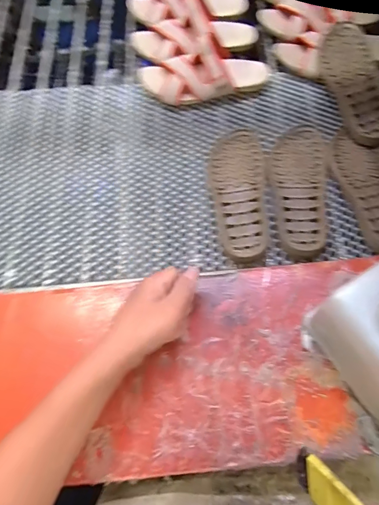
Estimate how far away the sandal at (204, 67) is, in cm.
61.6
